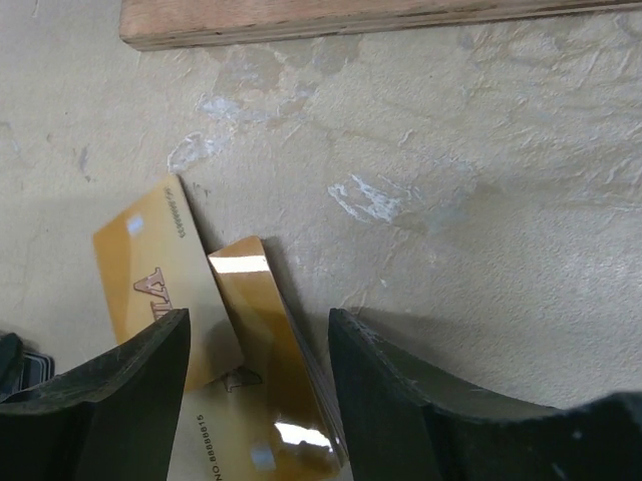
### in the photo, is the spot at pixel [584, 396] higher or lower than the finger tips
lower

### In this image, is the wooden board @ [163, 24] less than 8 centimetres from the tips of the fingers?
no

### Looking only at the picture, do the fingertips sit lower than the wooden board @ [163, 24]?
yes

